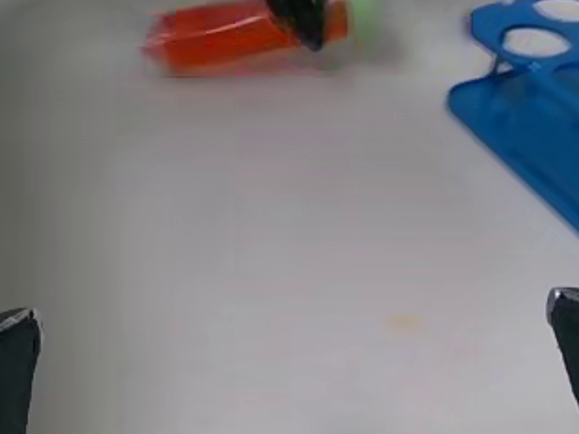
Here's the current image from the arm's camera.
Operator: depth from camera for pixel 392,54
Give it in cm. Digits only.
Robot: 39.3
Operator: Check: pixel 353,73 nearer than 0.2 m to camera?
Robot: no
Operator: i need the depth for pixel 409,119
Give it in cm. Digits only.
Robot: 35.7
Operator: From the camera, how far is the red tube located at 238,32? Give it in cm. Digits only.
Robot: 36.9
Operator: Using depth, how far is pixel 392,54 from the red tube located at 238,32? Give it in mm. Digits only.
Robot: 82
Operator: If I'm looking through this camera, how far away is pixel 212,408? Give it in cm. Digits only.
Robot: 23.5
